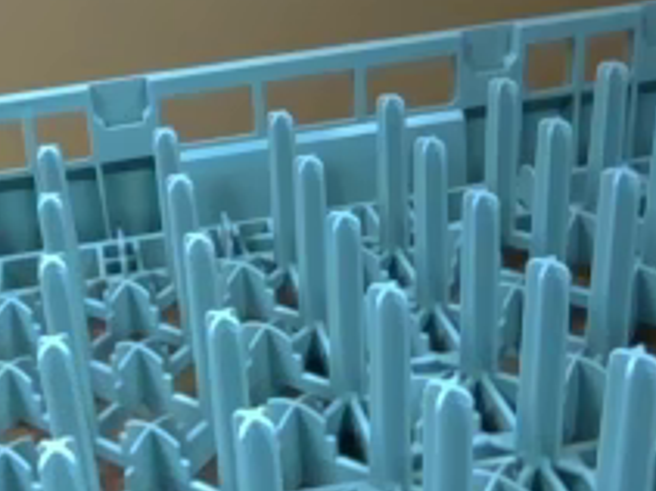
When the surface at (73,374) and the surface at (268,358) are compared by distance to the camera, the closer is the surface at (73,374).
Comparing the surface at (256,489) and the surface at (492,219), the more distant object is the surface at (492,219).
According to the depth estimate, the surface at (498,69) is 52.0 cm from the camera.
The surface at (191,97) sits 52.8 cm from the camera.
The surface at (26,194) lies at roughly 47.5 cm from the camera.
